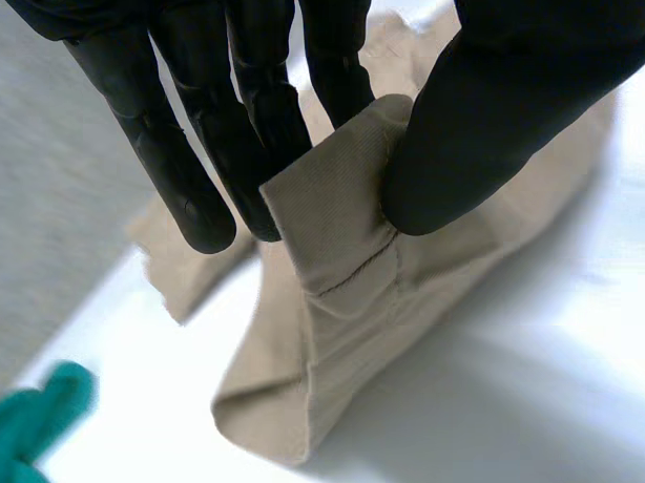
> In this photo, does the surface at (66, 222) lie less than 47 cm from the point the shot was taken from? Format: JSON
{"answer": false}
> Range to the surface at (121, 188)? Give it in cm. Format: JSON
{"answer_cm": 68.5}
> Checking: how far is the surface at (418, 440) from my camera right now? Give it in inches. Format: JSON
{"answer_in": 8.3}
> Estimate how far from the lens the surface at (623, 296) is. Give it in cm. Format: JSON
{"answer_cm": 20.9}
